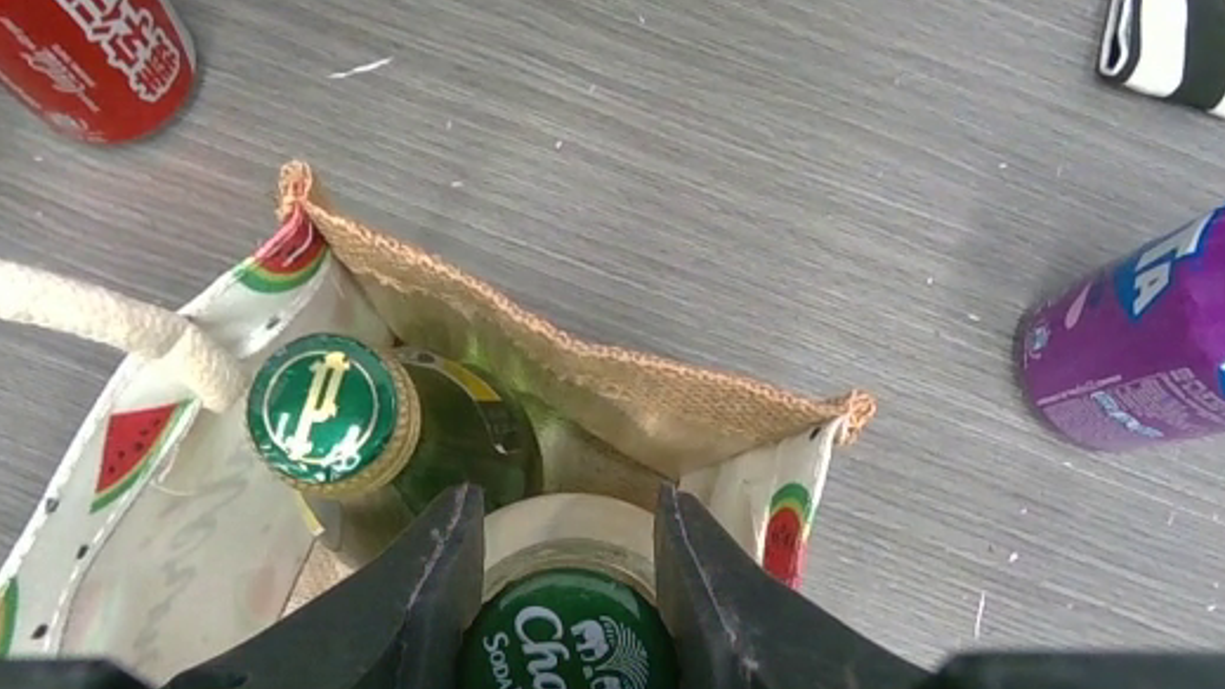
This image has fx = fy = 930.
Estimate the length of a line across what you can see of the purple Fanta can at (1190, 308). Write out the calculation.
Physical size ≈ 6.1 cm
Endpoints: (1177, 233), (1212, 433)
Apparent size = √((1212 − 1177)² + (433 − 233)²) = 203 px
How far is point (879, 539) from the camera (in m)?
0.338
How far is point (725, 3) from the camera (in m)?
0.371
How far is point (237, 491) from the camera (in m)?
0.248
